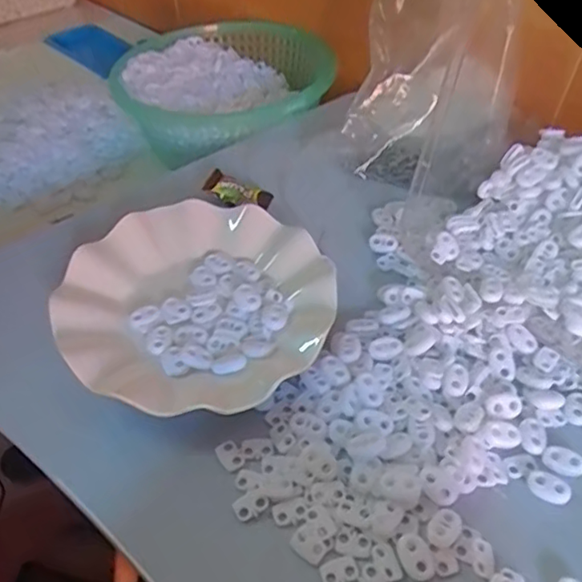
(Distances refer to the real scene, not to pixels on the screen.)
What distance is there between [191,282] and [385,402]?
159mm

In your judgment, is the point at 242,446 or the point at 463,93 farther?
the point at 463,93

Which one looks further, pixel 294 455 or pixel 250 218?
pixel 250 218

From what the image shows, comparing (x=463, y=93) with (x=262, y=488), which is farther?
(x=463, y=93)

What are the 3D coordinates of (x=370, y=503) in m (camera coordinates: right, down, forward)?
(0.042, 0.112, 0.317)

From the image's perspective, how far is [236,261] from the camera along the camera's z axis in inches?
17.10

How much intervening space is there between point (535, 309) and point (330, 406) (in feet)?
0.524

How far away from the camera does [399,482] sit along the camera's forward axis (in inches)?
12.42

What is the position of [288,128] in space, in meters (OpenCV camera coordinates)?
(-0.003, -0.149, 0.556)

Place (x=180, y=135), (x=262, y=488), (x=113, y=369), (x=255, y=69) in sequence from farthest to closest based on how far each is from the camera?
(x=255, y=69)
(x=180, y=135)
(x=113, y=369)
(x=262, y=488)

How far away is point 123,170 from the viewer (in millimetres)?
643

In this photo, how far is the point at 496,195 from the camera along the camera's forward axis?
460 mm

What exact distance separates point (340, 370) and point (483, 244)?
157 millimetres

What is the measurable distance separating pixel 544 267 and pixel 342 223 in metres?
0.158

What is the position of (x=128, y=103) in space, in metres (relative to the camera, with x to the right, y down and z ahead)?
(-0.171, -0.198, 0.636)

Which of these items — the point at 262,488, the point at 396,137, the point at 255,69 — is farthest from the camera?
the point at 255,69

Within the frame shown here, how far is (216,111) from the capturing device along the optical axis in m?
0.591

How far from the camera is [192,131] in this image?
570mm

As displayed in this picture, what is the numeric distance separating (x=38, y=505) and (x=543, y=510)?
0.916 m

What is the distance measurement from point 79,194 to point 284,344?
34.6cm

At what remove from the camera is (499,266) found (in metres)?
0.424

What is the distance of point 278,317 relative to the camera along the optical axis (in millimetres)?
395

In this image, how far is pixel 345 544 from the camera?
12.04 inches
